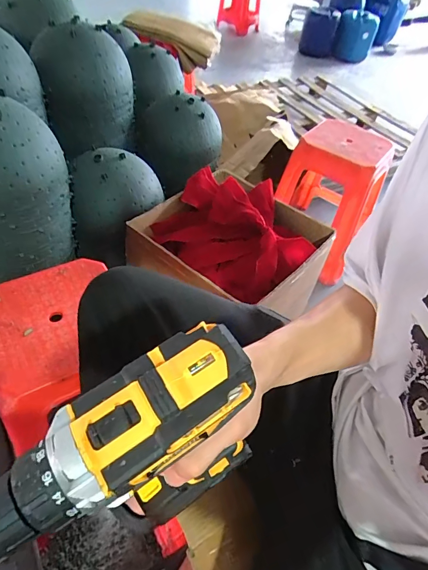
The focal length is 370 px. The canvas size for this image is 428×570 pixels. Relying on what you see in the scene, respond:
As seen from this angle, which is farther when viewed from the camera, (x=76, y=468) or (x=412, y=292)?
(x=412, y=292)

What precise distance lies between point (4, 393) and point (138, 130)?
1.04m

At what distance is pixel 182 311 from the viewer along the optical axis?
0.53 m

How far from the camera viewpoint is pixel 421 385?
0.37 m

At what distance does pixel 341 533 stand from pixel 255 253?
0.76 metres

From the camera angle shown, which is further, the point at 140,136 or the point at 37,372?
the point at 140,136

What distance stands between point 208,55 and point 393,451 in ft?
6.48

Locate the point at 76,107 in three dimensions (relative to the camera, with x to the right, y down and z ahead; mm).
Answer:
(-416, -537, 1128)

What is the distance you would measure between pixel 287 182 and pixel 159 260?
0.64 m

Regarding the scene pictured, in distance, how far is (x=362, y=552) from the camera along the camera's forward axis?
0.38 meters

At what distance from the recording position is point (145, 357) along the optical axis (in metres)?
0.21

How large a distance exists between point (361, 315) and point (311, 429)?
165 mm

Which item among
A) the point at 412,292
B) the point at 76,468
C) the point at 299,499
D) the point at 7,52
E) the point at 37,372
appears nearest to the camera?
the point at 76,468

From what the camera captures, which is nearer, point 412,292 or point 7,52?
point 412,292

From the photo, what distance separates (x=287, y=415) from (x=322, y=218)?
61.62 inches

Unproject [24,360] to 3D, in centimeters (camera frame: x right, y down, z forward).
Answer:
(-33.4, 13.3, 65.8)

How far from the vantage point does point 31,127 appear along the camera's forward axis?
0.78 metres

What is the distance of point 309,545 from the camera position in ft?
1.29

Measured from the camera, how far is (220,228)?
1.09 metres

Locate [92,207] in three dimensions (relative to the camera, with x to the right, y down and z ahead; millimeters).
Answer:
(-333, -212, 1023)

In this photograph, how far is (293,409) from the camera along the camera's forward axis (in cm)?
47.6

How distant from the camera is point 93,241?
42.04 inches

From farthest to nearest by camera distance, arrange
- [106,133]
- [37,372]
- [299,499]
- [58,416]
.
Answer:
[106,133] > [37,372] > [299,499] > [58,416]
